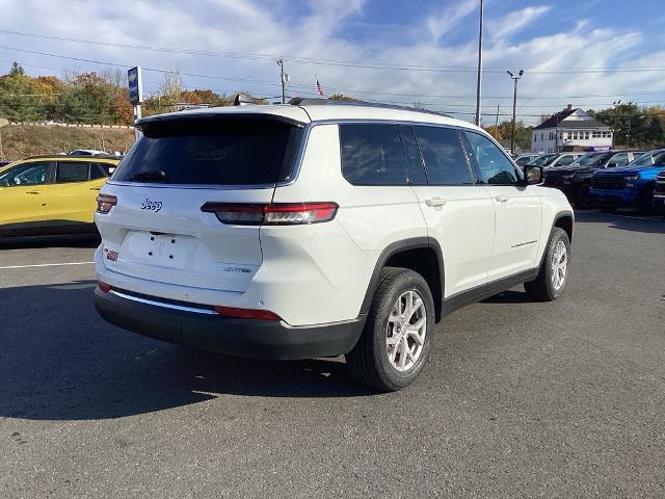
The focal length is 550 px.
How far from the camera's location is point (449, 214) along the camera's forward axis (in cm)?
409

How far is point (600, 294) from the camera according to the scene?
6.46 metres

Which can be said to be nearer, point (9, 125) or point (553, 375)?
point (553, 375)

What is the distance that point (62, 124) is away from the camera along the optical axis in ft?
245

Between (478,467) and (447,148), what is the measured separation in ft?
8.35

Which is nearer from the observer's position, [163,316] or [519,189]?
[163,316]

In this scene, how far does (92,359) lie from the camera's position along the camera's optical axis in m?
4.38

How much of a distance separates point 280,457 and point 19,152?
7142 cm

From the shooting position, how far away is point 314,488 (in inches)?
105

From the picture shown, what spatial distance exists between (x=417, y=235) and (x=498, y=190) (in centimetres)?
153

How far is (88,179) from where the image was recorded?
10188mm

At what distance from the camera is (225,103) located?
4.50m

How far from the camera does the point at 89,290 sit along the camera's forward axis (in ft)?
22.1

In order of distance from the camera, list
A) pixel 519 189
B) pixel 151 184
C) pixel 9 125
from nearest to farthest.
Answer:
pixel 151 184 → pixel 519 189 → pixel 9 125

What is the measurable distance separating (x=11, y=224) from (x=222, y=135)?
8152 mm

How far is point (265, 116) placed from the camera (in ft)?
10.6

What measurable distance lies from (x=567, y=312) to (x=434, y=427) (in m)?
3.08

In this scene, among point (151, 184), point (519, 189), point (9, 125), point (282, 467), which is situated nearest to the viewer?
point (282, 467)

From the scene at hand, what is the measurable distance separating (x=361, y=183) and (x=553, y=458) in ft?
6.15

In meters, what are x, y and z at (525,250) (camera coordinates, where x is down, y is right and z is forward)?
(0.00, 1.85, 5.32)

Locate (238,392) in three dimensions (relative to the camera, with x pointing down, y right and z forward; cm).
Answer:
(98, -64, 378)

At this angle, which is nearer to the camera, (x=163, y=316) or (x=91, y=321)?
(x=163, y=316)

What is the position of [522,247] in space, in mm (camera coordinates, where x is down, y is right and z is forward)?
(-15, 1799, 5250)
